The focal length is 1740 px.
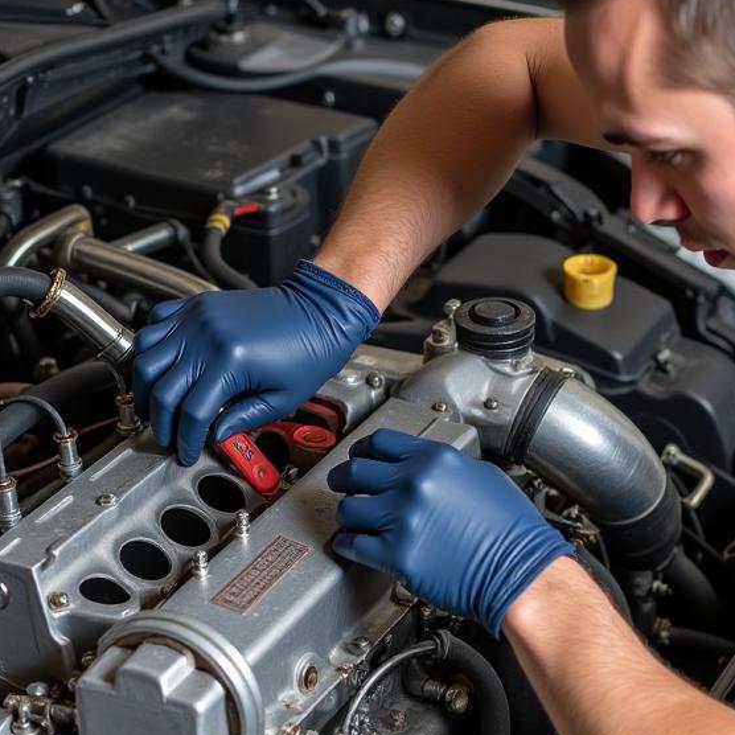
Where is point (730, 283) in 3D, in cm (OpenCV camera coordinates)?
(44, -10, 210)

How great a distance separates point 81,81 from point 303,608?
1.02 m

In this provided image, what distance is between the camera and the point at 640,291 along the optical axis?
201cm

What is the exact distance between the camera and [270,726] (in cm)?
123

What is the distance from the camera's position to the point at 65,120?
208cm

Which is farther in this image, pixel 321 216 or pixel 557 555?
pixel 321 216

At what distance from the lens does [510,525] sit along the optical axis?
126 centimetres

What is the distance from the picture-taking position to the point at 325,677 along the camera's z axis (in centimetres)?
128

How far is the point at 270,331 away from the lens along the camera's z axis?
4.83 ft

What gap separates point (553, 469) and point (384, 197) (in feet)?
1.13

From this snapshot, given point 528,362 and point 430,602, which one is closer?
point 430,602

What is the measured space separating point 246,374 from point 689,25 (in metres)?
0.50

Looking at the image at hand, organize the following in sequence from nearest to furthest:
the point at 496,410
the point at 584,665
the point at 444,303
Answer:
1. the point at 584,665
2. the point at 496,410
3. the point at 444,303

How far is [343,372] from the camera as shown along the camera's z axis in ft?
5.12

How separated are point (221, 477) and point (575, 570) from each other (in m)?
0.33

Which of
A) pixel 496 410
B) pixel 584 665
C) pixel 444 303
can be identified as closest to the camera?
pixel 584 665

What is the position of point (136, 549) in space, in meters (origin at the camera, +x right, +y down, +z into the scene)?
(-0.18, 0.15, 1.39)

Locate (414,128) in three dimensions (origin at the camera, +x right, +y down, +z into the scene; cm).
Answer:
(5, -23, 171)

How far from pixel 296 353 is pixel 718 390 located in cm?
64

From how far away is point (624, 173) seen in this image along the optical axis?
2213 mm

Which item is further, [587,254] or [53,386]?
[587,254]

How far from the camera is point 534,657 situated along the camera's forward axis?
121cm

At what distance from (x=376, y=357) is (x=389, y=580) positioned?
28 centimetres
